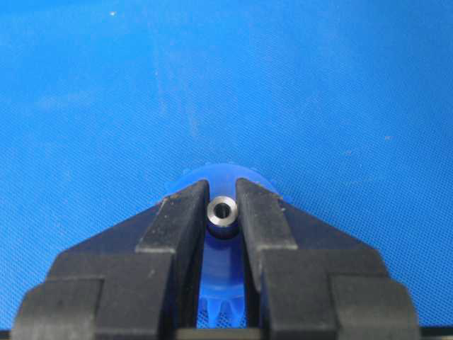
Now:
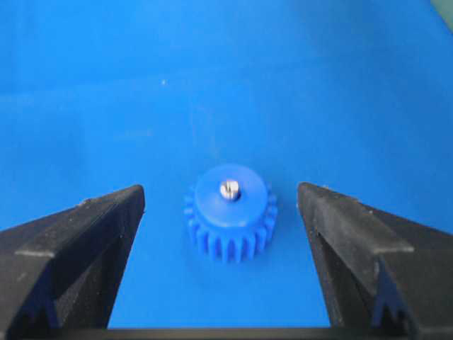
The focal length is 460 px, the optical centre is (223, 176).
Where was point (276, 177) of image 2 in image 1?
[294, 172]
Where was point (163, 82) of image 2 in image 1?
[110, 13]
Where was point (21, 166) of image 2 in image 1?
out of view
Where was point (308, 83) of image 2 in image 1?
[337, 16]
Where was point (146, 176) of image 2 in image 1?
[82, 172]
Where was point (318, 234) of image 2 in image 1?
on the gripper
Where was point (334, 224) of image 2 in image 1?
on the gripper
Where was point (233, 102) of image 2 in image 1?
[222, 46]
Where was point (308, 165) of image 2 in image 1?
[343, 151]
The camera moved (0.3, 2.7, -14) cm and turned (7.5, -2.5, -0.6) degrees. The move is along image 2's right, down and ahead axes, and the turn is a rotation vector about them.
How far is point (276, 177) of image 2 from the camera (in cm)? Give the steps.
Match in image 1: (294, 172)
Lens distortion: small
With the camera's turn undone = (294, 172) rotated by (-7.5, 2.5, 0.6) degrees = (315, 234)
Parallax in y = 234 - 177 = 57 px
Pixels from centre = 234 - 176 = 58 px
Depth = (focal length · move down - pixels from centre · move ahead) / parallax = (460 · 2.7 - 58 · (-14)) / 57 = (1242 - (-812)) / 57 = 2054 / 57 = 36.0 cm
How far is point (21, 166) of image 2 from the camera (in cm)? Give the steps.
Match in image 1: out of view, so can't triangulate
Depth by eye ≈ 36.9 cm
